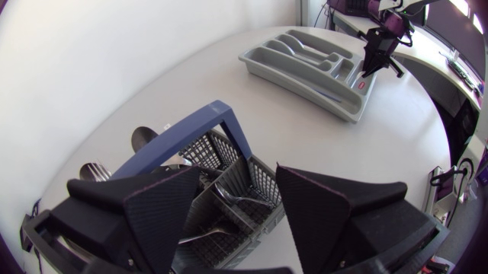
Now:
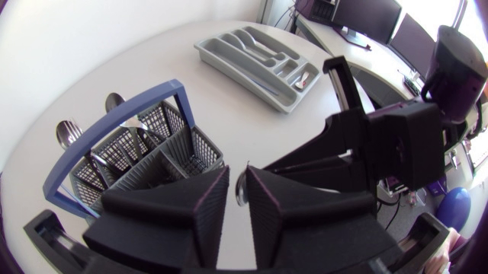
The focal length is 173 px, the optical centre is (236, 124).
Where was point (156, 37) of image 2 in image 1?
[196, 55]
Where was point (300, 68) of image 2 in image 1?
[356, 67]
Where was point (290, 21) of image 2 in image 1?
[327, 19]
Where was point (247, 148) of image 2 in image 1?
[317, 169]
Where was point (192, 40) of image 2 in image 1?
[236, 53]
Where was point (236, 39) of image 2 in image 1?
[283, 44]
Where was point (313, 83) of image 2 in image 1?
[372, 82]
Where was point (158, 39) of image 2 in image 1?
[198, 57]
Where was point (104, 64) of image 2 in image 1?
[143, 89]
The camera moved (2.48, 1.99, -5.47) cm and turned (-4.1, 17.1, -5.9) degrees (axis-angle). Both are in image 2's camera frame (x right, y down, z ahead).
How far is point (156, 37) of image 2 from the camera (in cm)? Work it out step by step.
In image 1: (196, 55)
Lens distortion: too large to triangulate
Depth ~ 61.1 cm
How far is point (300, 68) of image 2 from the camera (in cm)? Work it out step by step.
In image 1: (356, 67)
Lens distortion: too large to triangulate
Depth ~ 51.9 cm
